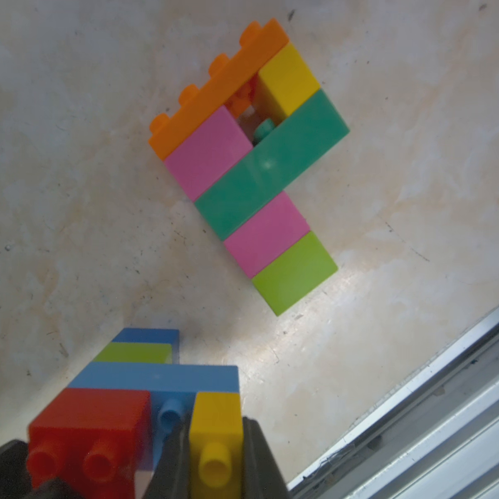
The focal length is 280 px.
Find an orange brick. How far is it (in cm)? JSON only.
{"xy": [226, 89], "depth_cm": 10.4}
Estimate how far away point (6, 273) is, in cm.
15.3
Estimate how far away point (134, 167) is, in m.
0.140
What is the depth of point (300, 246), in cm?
11.2
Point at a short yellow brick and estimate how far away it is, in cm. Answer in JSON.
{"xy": [215, 427], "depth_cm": 7.6}
